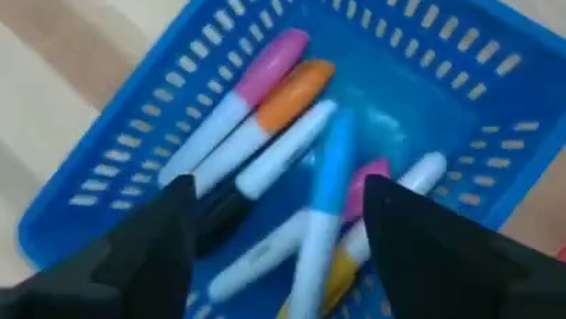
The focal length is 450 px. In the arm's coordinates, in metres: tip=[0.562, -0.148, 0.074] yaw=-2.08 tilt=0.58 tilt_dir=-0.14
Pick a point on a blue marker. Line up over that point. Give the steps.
Blue marker: at (338, 152)
Spot straight below the gripper: (307, 191)
Error right in the image ≈ 0.013 m
Error up in the image ≈ 0.015 m
Image right, in the arm's axes = (cos(yaw), sin(yaw)) = (cos(-2.08), sin(-2.08)) = (-0.487, -0.873)
Image up, in the arm's axes = (-sin(yaw), cos(yaw)) = (0.873, -0.487)
Move = error right × image right + error up × image up = 0.013 × (-0.487, -0.873) + 0.015 × (0.873, -0.487) = (0.007, -0.019) m
New position = tip + move = (0.562, -0.148) + (0.007, -0.019) = (0.569, -0.167) m
Length of the move = √(0.007² + (-0.019)²) = 0.02025 m
Already lined up (within 0.02 m)? 0.02025 ≥ 0.02, so no
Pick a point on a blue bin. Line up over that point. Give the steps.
Blue bin: at (462, 81)
Spot straight below the gripper: (307, 191)
Error right in the image ≈ 0.059 m
Error up in the image ≈ 0.040 m
Image right, in the arm's axes = (cos(yaw), sin(yaw)) = (cos(-2.08), sin(-2.08)) = (-0.487, -0.873)
Image up, in the arm's axes = (-sin(yaw), cos(yaw)) = (0.873, -0.487)
Move = error right × image right + error up × image up = 0.059 × (-0.487, -0.873) + 0.040 × (0.873, -0.487) = (0.006, -0.071) m
New position = tip + move = (0.562, -0.148) + (0.006, -0.071) = (0.568, -0.219) m
Length of the move = √(0.006² + (-0.071)²) = 0.071 m
Already lined up (within 0.02 m)? 0.071 ≥ 0.02, so no
